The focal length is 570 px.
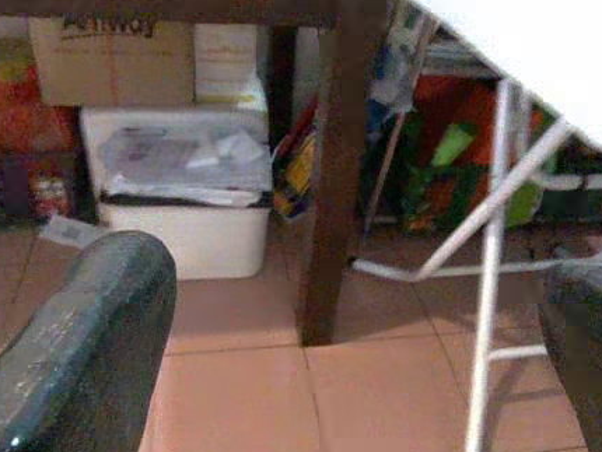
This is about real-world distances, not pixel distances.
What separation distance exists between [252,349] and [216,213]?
0.271 meters

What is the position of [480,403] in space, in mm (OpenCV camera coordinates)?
(293, 288, 912)

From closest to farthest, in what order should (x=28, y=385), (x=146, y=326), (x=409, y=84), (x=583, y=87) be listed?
(x=28, y=385), (x=146, y=326), (x=583, y=87), (x=409, y=84)

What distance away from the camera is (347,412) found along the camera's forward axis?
3.287 feet

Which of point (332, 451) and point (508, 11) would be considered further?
point (332, 451)

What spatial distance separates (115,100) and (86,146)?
14.3 centimetres

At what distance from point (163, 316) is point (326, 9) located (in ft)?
2.254

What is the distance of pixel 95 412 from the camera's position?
0.225 ft

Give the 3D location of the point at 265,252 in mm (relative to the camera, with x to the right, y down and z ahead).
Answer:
(-81, 61, 1342)

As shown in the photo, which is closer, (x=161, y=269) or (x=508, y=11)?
(x=161, y=269)

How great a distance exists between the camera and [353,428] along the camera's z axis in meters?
0.975

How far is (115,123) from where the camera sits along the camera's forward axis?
1.212 metres

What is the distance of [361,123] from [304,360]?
487 mm

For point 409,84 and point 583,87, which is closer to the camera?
point 583,87

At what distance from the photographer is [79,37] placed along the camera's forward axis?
1.123m

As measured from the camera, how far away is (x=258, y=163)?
1.131m

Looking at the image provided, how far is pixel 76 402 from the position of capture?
64mm

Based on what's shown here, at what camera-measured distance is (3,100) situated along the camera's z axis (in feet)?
4.003

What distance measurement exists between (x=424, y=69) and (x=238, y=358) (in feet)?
2.207

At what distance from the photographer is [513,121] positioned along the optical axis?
876mm

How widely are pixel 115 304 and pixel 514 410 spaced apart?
1084mm

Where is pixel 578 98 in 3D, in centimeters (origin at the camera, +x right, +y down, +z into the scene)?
(19.2, -8.8, 38.7)

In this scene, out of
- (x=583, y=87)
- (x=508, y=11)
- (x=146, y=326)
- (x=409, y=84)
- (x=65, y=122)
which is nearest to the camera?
(x=146, y=326)
